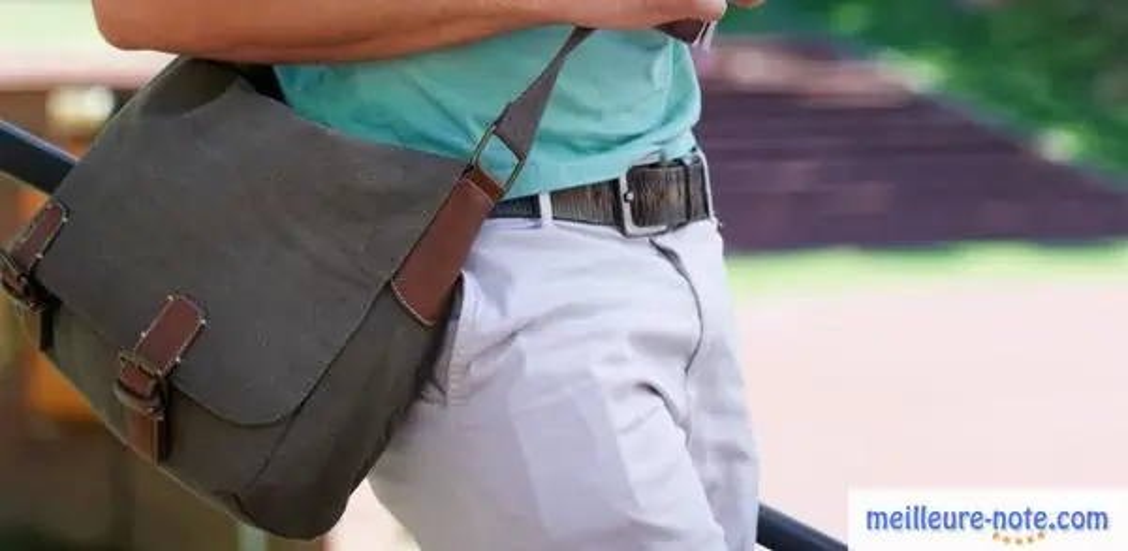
The bag flap at (235, 236) sits 205 cm from the camera.
Seen from the camera, point (183, 173) lies at a depth of 209 cm.
The distance of point (113, 188) from the bag flap at (235, 236) is about 14 cm.
The distance from the camera to point (309, 239) is 203 cm.
The range from the camera to point (113, 188) is 213 cm.
